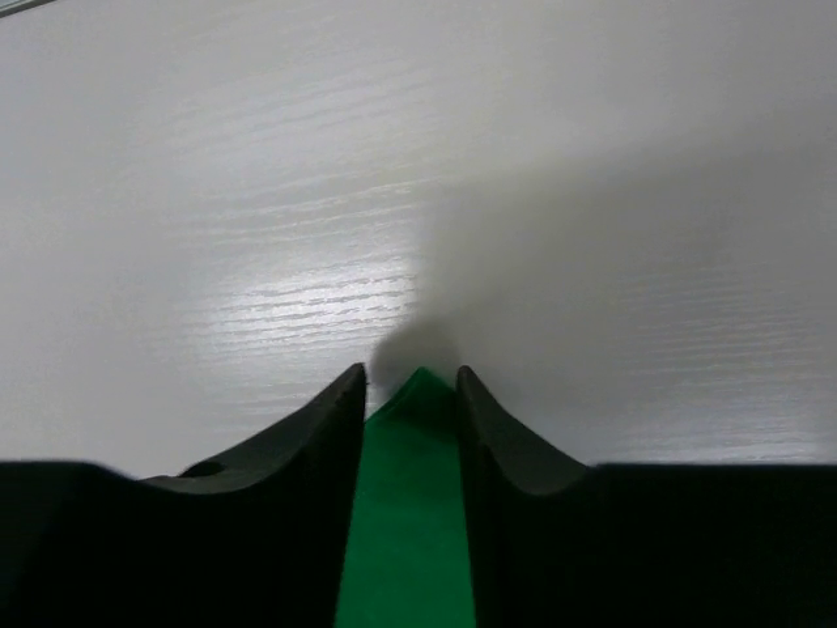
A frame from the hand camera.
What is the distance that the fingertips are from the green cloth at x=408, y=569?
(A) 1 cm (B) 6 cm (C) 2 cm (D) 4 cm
(B) 6 cm
